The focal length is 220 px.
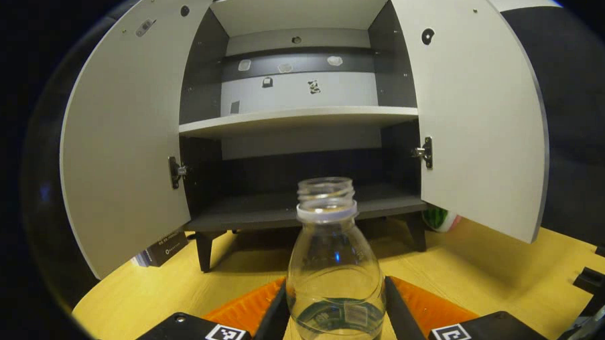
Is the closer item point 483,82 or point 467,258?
point 483,82

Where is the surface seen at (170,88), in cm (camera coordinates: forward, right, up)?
(30.0, -23.9, 16.7)

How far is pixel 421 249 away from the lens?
1.211 feet

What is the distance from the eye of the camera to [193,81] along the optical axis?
1.347 feet

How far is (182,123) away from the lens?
14.90 inches

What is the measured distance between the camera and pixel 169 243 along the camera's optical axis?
0.45 meters

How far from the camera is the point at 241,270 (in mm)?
391

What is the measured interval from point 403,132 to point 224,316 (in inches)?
18.73

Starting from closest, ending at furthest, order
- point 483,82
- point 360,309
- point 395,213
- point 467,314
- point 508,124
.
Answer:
point 467,314 < point 360,309 < point 508,124 < point 483,82 < point 395,213

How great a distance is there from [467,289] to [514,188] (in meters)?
0.21

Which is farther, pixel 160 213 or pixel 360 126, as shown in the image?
pixel 360 126

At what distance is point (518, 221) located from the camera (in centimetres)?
14.0

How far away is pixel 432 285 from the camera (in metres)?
0.25

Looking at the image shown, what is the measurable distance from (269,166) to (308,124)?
20.8 cm

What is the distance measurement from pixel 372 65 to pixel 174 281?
2.811 feet

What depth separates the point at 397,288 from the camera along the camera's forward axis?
10.3cm

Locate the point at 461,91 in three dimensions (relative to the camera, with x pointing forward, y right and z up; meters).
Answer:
(0.219, 0.214, 0.134)

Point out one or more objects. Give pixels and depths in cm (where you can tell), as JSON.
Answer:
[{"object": "dark box", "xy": [163, 248], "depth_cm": 42.1}, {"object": "clear bottle", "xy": [336, 279]}, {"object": "cabinet", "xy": [301, 118], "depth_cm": 37.3}]
